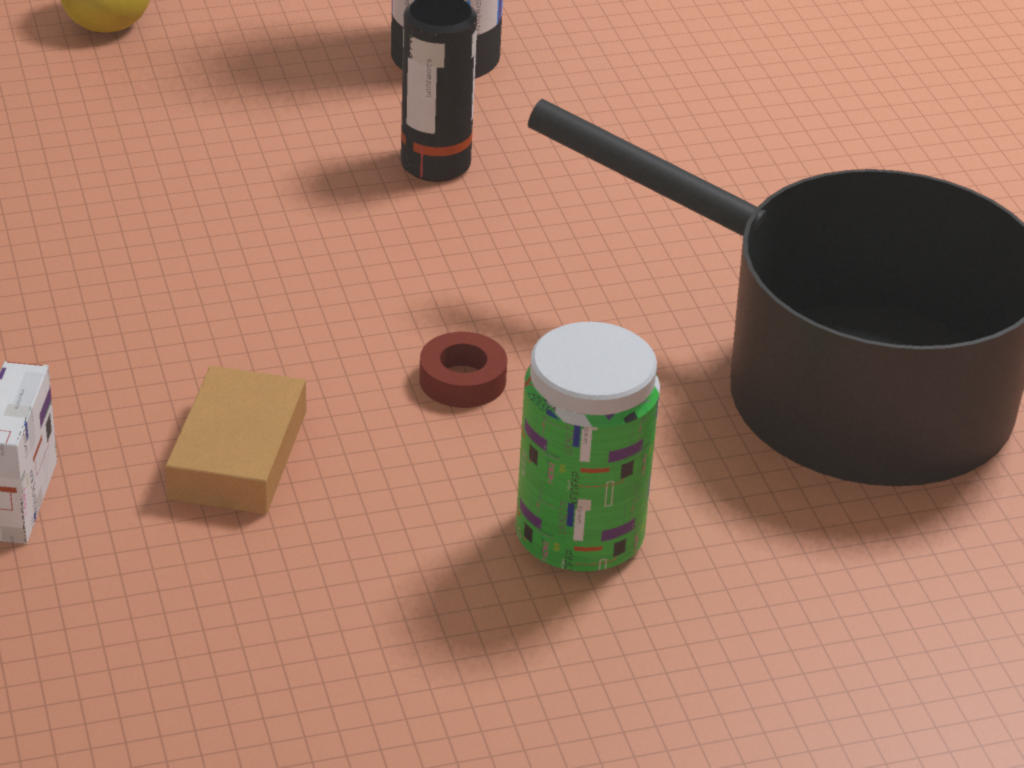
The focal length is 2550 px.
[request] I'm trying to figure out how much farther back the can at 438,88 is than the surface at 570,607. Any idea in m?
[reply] 0.30
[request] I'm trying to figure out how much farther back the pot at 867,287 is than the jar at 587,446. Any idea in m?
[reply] 0.28
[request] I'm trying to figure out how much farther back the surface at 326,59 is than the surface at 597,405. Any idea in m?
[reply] 0.54
